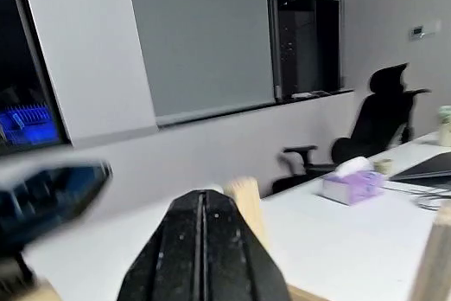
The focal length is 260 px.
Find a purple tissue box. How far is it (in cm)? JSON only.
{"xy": [351, 188], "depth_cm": 65.2}
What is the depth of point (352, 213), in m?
0.62
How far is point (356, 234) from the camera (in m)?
0.54
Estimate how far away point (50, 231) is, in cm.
11.4
